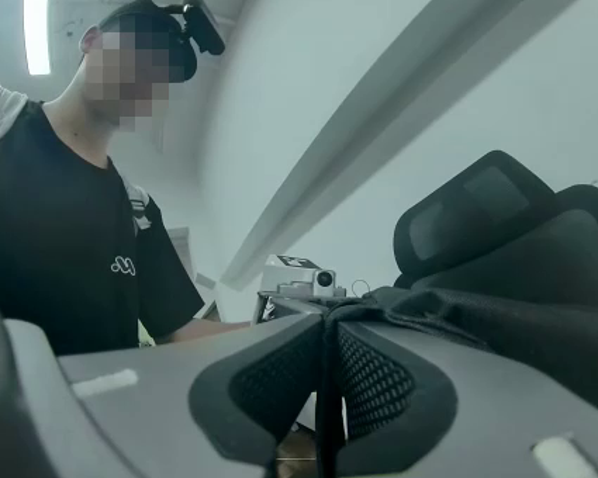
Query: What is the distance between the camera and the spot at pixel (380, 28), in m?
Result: 0.370m
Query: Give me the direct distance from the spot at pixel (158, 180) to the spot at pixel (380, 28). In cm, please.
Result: 305.7cm
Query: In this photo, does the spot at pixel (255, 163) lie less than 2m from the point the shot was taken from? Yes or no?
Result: Yes
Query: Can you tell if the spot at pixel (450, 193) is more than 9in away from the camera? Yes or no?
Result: Yes
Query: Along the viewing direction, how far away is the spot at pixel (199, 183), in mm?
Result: 2788mm
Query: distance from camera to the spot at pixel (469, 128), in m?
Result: 0.387m
